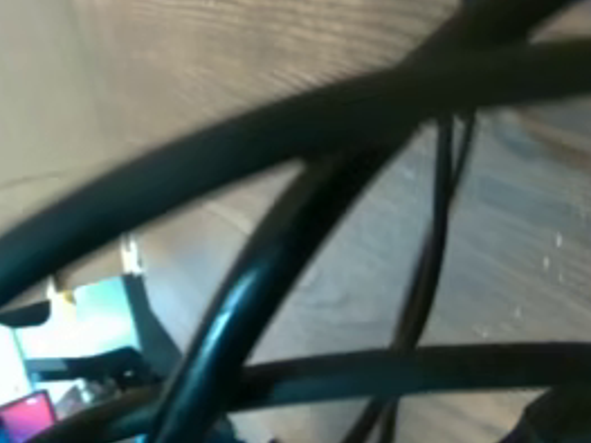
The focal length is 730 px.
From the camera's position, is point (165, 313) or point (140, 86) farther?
point (165, 313)

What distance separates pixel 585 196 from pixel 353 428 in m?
0.230

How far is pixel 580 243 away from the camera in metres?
0.215

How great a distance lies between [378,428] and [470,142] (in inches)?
7.86

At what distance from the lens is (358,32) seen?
0.293 m

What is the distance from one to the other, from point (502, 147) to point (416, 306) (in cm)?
9.5

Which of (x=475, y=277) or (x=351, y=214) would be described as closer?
(x=475, y=277)

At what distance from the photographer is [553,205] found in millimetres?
221

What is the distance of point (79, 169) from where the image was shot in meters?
0.868

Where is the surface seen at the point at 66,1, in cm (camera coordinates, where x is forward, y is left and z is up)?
(80.8, 25.4, 24.4)

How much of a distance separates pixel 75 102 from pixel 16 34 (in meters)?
0.096

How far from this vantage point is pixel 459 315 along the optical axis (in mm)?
284

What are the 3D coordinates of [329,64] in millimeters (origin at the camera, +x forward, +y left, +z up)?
(322, -14, 68)

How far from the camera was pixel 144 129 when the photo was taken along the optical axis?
0.680 meters

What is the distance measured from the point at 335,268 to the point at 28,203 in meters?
0.585

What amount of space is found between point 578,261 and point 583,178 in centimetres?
2.6

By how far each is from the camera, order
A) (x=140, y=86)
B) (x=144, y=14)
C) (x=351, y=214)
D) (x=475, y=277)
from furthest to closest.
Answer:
(x=140, y=86), (x=144, y=14), (x=351, y=214), (x=475, y=277)

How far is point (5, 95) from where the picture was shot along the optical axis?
0.807 m

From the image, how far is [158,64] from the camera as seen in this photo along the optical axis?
0.568 meters

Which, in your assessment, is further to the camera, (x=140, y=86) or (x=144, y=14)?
(x=140, y=86)

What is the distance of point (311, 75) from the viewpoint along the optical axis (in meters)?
0.341

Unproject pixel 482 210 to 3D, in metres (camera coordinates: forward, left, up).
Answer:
(0.253, -0.064, 0.004)

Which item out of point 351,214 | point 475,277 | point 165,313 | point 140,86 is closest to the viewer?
point 475,277
